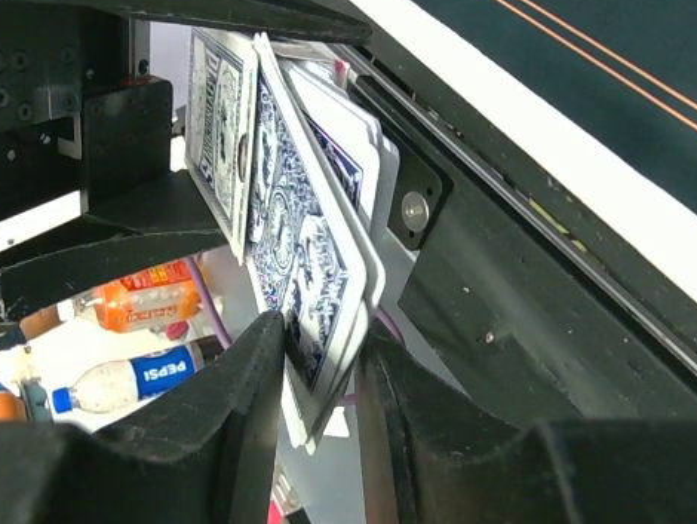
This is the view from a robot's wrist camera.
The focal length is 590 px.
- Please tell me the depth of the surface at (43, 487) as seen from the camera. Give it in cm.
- 3.2 centimetres.
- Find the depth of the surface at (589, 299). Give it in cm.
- 33.9 centimetres.
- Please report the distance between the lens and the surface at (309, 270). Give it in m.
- 0.136 metres.
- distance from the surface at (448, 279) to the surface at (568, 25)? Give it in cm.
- 18.9 centimetres.
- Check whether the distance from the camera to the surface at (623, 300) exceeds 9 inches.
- Yes.
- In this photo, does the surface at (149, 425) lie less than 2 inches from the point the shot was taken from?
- No.
